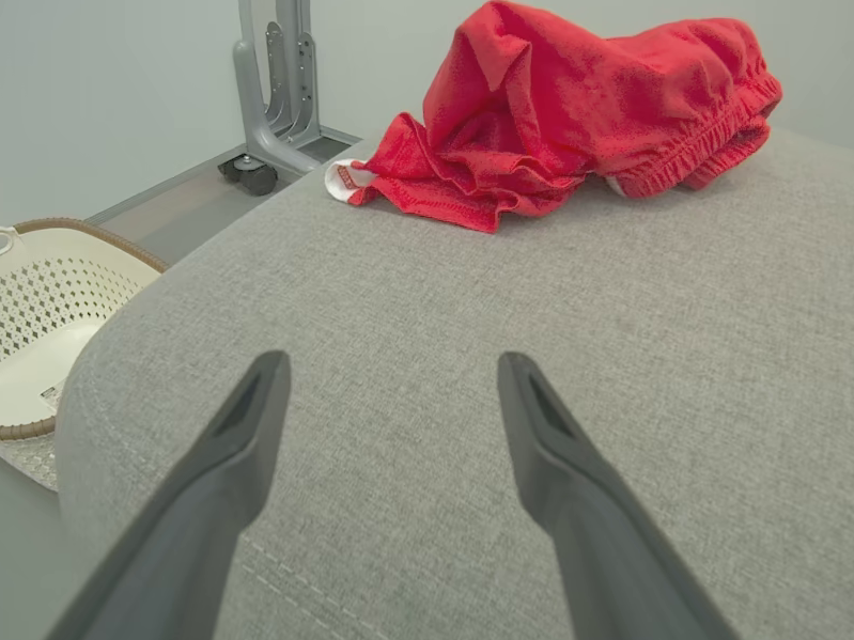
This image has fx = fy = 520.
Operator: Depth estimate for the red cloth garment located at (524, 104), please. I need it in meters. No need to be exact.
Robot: Roughly 0.24 m.
